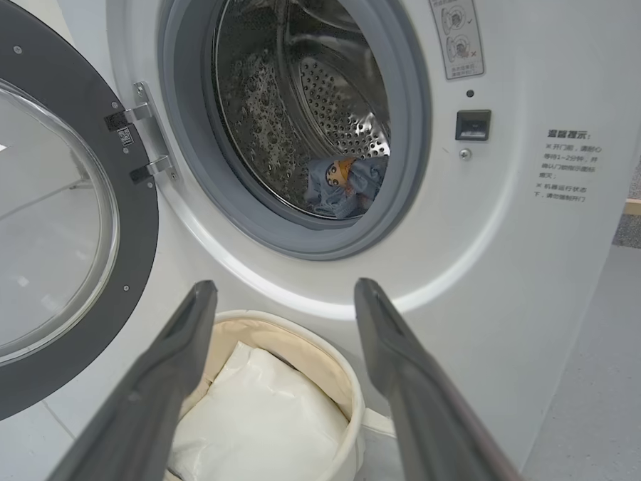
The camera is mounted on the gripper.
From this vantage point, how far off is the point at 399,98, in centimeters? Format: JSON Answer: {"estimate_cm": 28.7}
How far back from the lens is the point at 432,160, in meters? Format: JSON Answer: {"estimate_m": 0.308}
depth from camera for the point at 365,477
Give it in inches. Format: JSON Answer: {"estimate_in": 20.4}
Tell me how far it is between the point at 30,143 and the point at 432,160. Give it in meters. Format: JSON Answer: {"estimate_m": 0.418}
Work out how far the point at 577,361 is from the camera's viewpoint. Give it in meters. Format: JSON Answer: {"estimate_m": 0.632}
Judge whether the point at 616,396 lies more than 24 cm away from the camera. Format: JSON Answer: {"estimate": true}
